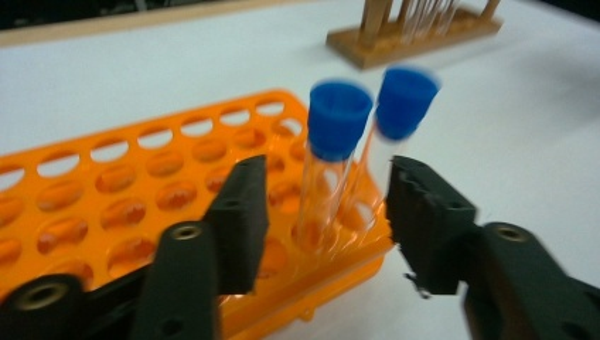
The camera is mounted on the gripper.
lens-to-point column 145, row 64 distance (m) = 0.305
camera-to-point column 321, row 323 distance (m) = 0.152
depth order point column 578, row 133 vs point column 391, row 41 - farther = point column 391, row 41
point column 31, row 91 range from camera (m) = 0.264
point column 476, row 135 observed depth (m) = 0.262
